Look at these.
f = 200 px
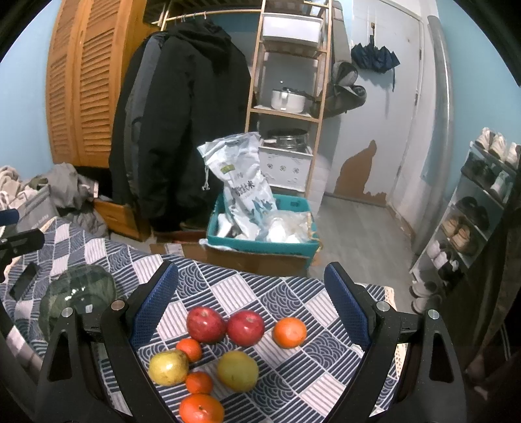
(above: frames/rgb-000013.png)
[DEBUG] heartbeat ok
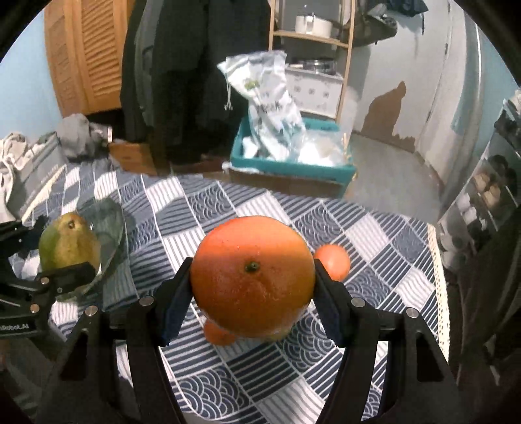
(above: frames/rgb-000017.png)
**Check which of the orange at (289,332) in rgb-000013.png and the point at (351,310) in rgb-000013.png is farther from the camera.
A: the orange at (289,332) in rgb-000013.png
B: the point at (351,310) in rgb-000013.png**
A

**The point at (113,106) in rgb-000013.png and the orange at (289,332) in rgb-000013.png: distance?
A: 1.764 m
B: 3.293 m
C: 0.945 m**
C

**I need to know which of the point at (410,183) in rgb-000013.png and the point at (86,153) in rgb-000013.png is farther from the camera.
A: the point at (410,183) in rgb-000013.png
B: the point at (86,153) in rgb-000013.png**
A

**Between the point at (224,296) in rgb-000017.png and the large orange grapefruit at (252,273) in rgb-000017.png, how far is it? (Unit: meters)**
0.016 m

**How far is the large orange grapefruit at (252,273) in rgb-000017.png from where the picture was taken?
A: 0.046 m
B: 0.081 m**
B

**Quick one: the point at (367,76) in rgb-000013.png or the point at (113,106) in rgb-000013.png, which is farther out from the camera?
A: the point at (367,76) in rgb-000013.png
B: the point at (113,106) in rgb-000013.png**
A

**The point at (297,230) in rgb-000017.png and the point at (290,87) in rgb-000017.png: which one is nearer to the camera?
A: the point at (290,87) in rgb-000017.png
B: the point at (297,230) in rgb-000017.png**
B

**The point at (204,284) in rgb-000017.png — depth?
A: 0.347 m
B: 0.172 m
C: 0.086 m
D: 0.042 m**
C

